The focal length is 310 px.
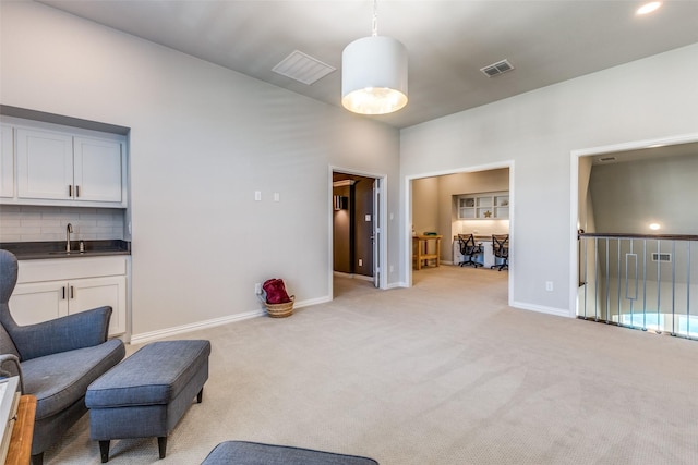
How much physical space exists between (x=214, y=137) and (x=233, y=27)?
1.14 meters

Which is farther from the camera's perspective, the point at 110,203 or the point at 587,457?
the point at 110,203

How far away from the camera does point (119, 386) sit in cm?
144

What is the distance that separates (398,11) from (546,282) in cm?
362

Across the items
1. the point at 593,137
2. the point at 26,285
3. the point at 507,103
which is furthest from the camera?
the point at 507,103

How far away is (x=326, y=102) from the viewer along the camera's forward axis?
4492 millimetres

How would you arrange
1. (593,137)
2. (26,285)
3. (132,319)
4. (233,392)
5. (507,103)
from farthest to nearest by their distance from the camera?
(507,103), (593,137), (132,319), (26,285), (233,392)

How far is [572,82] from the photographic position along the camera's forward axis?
377cm

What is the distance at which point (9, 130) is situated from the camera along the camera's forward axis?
261 cm

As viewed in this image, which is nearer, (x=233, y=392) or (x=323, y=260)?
(x=233, y=392)

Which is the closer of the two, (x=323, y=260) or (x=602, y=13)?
(x=602, y=13)

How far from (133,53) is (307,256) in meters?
2.90

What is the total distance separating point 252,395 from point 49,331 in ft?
4.23

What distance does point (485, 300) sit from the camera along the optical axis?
4656 millimetres

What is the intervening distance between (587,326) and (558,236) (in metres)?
1.10

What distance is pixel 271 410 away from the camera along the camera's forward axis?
1.91m

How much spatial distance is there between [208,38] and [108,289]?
2.57m

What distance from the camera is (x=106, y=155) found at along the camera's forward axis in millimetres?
3070

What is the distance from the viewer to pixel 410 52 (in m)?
3.17

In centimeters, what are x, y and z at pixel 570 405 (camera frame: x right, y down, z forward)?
(140, 109, 193)

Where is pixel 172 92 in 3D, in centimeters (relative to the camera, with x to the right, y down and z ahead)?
(-183, -146, 318)

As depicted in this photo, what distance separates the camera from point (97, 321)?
77.4 inches

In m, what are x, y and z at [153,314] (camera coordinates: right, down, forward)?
(-1.97, 0.82, 3.08)
